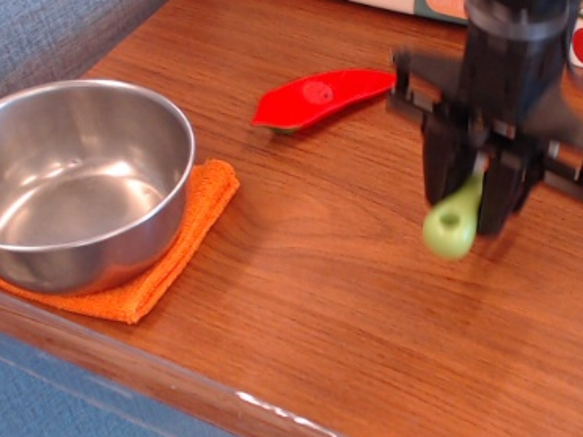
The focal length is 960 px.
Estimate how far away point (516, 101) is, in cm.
37.6
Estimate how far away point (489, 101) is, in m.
0.384
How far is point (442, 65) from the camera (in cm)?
40.6
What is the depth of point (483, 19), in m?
0.352
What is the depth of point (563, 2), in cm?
36.2
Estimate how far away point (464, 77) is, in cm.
38.4
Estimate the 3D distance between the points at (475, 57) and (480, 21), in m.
0.023
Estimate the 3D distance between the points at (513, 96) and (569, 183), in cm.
4.5
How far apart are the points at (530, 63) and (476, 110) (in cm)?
3.3
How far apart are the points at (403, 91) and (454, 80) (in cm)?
3.0
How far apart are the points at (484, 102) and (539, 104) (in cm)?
2.5
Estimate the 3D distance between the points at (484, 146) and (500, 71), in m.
0.045
